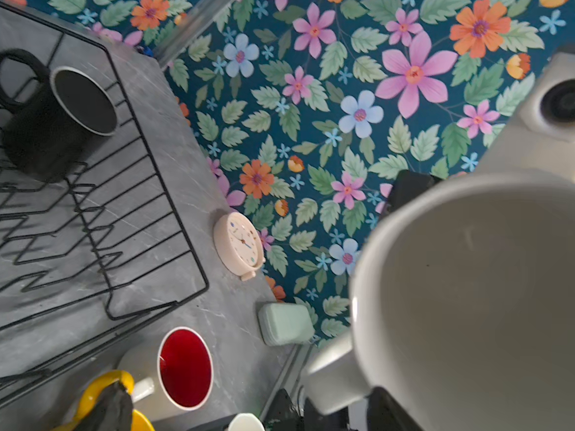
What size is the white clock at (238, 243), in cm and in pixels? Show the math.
Real size ≈ 12.9 cm
Opposite edges: (223, 216), (255, 274)
Size in the image = √((255 - 223)² + (274 - 216)²) = 66 px
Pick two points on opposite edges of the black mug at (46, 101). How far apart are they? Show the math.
Real size ≈ 10.7 cm
Opposite edges: (3, 141), (80, 71)
Size in the image = √((80 - 3)² + (141 - 71)²) = 104 px
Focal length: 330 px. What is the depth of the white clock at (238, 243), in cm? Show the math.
Depth = focal length × real size / size in the image = 330 × 12.9 / 66 = 64.5 cm
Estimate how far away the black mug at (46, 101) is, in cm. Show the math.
Depth = focal length × real size / size in the image = 330 × 10.7 / 104 = 34.0 cm
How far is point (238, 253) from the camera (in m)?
0.66
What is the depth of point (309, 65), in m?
0.71
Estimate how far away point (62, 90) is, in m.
0.33
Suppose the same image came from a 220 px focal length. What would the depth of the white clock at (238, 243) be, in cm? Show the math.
Depth = focal length × real size / size in the image = 220 × 12.9 / 66 = 43.0 cm
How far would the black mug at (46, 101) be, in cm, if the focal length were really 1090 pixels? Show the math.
Depth = focal length × real size / size in the image = 1090 × 10.7 / 104 = 112.1 cm
